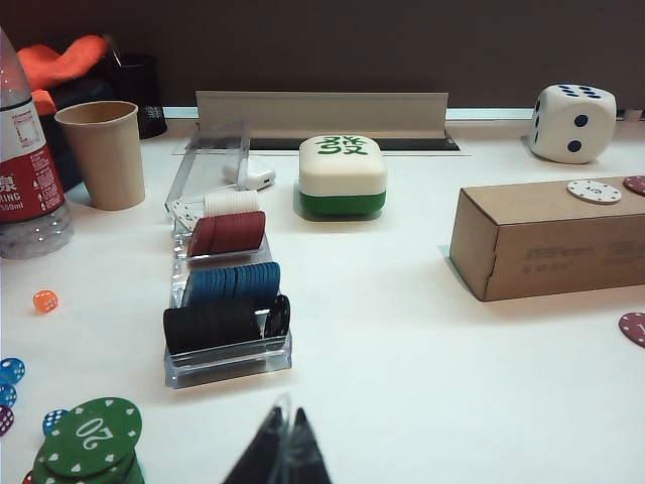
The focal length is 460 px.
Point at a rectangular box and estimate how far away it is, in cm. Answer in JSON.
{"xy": [527, 239], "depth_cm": 32.5}
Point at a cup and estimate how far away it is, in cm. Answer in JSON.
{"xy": [102, 133], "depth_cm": 41.8}
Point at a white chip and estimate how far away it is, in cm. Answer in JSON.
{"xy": [595, 192], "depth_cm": 35.5}
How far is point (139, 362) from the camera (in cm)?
29.2
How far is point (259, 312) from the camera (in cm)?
29.3
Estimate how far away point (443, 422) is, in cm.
25.7
